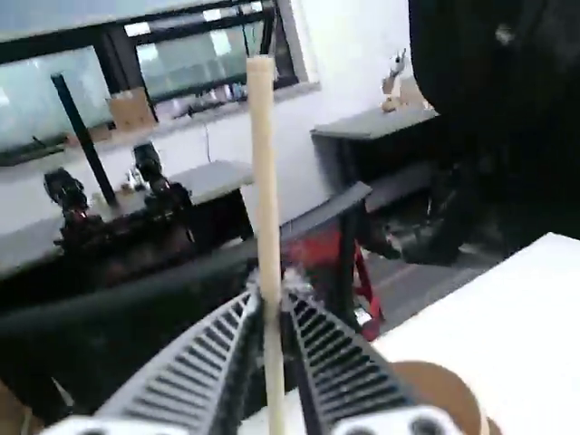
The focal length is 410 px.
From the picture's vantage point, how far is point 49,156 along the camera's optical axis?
5.735ft

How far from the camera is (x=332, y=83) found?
234.5 cm

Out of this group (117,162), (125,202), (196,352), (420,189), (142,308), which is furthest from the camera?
(420,189)

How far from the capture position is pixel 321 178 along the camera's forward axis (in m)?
2.414

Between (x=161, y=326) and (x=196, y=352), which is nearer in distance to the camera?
(x=196, y=352)

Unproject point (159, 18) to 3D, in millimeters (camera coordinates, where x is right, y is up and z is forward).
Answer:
(-601, 926, 1899)

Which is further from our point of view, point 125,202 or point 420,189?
point 420,189

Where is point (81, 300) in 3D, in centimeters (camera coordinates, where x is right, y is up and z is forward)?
(-21.9, -8.5, 43.1)

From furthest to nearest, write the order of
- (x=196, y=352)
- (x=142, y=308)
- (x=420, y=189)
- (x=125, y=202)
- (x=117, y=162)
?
(x=420, y=189)
(x=117, y=162)
(x=125, y=202)
(x=142, y=308)
(x=196, y=352)

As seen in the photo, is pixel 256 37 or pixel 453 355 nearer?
pixel 453 355

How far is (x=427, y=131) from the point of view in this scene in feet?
8.245

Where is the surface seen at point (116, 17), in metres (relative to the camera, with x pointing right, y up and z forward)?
(-0.752, 0.873, 1.781)

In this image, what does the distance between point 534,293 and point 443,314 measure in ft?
0.403

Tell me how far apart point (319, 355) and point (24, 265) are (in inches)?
59.26

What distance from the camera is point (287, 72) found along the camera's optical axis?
2308mm

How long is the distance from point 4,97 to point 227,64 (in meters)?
0.996

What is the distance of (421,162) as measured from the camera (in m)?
2.564

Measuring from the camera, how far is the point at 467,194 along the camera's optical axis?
2.050m

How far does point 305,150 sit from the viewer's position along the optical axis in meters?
2.333

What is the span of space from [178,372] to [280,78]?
7.714 ft

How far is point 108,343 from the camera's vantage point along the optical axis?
465 mm

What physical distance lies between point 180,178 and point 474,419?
5.968 feet

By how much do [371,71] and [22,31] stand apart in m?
1.765
